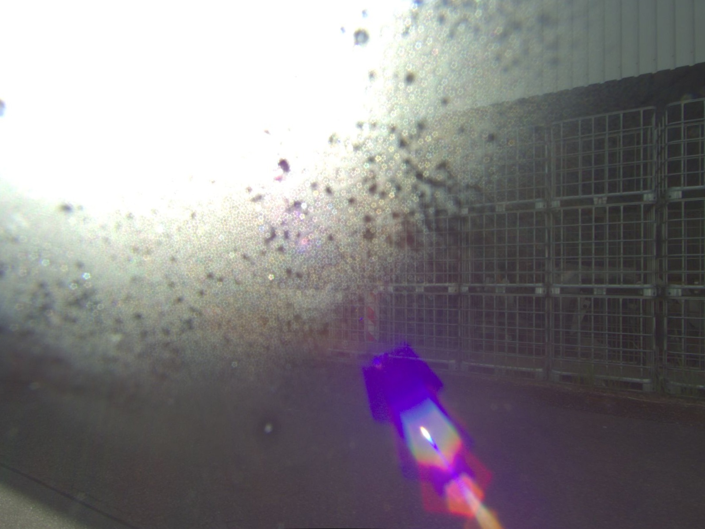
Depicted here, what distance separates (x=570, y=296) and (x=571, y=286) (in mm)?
359

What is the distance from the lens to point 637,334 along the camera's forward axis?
668cm

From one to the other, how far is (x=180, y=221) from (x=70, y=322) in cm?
1197

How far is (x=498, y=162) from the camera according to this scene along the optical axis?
6.47 metres

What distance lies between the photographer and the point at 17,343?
934 centimetres

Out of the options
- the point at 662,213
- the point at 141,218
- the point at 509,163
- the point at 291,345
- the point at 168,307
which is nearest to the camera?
the point at 662,213

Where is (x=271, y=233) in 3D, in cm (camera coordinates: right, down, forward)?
(-508, -184, 2670)

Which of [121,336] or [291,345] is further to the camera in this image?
[121,336]

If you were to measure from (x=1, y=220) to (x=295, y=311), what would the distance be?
27242 millimetres

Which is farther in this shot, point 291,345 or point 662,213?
point 291,345

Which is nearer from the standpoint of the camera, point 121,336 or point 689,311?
point 689,311

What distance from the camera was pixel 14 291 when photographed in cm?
1525

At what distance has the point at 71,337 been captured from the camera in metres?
10.4

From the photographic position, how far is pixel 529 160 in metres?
6.19

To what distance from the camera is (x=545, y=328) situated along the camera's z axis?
7229mm

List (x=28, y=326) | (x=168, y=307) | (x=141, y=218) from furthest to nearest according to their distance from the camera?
(x=141, y=218) → (x=28, y=326) → (x=168, y=307)

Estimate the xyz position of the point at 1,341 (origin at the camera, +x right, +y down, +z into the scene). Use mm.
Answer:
(-8079, 1709, 9561)

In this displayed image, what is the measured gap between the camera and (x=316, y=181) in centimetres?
1624

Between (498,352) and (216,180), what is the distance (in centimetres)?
1274

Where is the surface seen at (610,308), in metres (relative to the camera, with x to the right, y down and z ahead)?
(4.07, 0.67, 7.02)

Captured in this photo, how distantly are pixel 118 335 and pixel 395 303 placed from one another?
7428mm

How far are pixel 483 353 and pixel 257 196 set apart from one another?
13.4 metres

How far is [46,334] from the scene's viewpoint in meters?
10.9
